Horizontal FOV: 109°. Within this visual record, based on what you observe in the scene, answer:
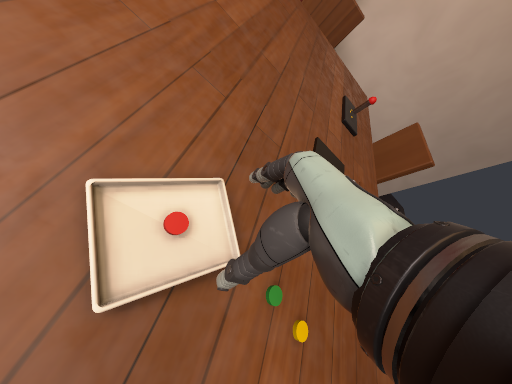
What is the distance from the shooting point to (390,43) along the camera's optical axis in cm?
151.8

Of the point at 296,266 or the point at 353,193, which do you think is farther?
the point at 296,266

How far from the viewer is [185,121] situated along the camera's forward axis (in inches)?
14.62

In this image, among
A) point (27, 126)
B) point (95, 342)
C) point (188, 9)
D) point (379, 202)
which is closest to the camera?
point (379, 202)

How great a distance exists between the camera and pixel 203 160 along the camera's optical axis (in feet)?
1.208

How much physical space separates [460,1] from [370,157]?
4.487 ft

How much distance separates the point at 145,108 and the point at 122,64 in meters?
0.089

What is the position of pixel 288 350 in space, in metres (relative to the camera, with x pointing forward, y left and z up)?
(0.350, -0.062, -0.304)

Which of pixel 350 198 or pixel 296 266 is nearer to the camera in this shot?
pixel 350 198

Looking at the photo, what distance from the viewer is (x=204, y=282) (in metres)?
0.297

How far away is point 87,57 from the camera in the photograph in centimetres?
29.7

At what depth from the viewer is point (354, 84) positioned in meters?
1.368

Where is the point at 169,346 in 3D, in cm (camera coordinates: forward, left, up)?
(24.5, 11.6, -20.8)

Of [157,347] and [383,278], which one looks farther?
[157,347]

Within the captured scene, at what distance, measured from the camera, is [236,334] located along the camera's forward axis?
0.302 metres

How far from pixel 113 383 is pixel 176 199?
0.750 feet

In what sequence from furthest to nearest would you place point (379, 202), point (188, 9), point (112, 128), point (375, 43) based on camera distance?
1. point (375, 43)
2. point (188, 9)
3. point (112, 128)
4. point (379, 202)

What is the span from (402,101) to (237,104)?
211.5 centimetres

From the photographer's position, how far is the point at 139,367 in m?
0.222

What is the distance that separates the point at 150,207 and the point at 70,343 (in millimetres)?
166

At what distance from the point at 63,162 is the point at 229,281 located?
274 mm

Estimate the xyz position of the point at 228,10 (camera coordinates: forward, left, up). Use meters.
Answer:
(0.608, 0.092, 0.605)

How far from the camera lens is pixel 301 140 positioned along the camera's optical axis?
63.0 cm
